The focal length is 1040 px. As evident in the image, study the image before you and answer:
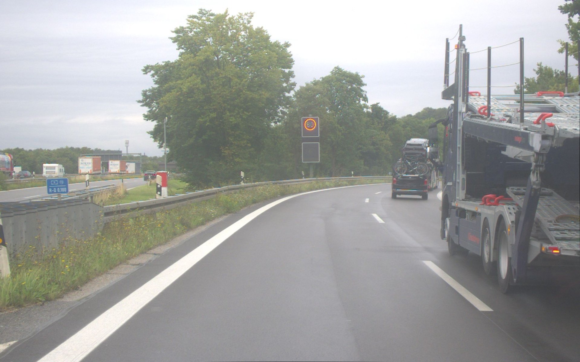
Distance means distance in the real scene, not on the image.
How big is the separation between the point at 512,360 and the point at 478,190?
714cm

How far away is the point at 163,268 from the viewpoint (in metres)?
15.4

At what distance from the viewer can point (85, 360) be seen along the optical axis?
8121mm

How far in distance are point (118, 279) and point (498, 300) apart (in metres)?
4.92

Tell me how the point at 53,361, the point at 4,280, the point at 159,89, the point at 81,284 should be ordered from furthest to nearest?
the point at 159,89, the point at 81,284, the point at 4,280, the point at 53,361

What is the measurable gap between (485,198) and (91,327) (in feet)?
27.6

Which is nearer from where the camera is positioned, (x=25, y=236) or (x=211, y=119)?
(x=25, y=236)

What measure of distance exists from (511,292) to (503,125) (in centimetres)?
212

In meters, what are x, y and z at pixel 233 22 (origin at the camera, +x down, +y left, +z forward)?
(-7.49, 2.66, 50.21)

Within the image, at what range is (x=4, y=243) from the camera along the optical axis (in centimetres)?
1146

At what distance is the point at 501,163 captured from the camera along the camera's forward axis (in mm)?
16438

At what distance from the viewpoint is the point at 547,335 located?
396 inches

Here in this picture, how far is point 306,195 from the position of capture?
180ft

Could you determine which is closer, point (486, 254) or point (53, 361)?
point (53, 361)

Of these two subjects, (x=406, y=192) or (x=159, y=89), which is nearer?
(x=406, y=192)

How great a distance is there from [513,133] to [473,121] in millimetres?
3254

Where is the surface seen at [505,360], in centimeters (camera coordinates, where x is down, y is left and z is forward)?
(148, -177, 842)

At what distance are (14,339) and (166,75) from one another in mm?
44015

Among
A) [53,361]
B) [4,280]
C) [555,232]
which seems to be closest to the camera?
[53,361]

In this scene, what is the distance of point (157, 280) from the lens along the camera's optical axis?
13.7m

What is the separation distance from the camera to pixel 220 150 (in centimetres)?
5829

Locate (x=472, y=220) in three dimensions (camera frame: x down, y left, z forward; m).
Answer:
(0.66, -2.83, 15.91)

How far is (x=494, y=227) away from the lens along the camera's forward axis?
13.7 metres
